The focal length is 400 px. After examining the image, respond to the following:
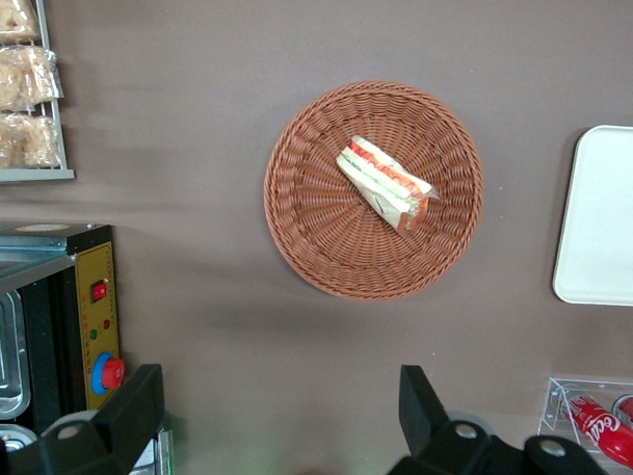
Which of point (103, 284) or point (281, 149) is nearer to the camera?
point (281, 149)

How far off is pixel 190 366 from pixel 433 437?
609 mm

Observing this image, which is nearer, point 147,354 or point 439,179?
point 439,179

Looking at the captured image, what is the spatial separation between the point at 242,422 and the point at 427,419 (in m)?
0.622

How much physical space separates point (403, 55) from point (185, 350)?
552 mm

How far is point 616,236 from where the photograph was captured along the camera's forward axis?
0.615 metres

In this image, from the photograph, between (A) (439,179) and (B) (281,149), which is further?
(A) (439,179)

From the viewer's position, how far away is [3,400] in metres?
0.508

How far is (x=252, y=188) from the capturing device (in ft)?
1.958

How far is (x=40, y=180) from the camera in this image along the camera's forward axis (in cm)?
55.4

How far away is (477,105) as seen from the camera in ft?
1.916

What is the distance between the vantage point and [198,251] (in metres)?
0.610

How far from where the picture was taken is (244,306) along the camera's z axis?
0.625 meters

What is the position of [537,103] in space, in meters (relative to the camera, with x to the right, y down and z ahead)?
(0.321, -0.194, 0.585)

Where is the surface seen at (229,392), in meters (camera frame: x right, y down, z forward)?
(-0.142, 0.251, 0.648)

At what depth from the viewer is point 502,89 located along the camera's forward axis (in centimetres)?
58.1

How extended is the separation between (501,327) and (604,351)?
177 millimetres

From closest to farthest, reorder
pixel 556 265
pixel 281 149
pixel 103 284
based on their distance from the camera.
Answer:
pixel 281 149 < pixel 103 284 < pixel 556 265

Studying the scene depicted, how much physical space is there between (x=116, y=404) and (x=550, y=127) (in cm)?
65.7

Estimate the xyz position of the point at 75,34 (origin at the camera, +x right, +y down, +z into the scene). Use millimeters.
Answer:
(-335, -281, 558)

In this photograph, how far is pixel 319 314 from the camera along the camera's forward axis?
629 mm

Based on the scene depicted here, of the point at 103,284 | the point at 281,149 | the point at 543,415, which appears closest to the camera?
the point at 281,149

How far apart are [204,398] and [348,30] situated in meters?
0.602
